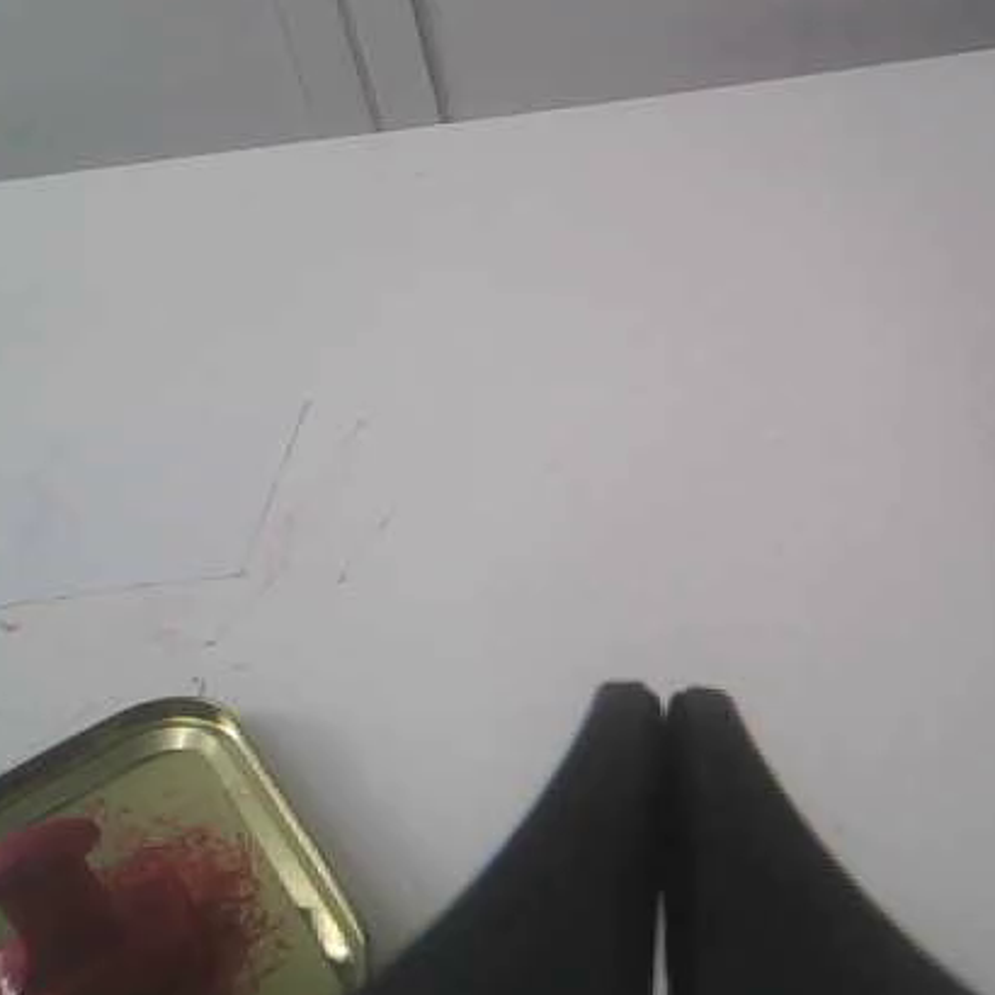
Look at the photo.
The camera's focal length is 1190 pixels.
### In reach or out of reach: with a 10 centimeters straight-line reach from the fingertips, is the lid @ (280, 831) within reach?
No

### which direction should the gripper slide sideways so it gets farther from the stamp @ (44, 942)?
Right

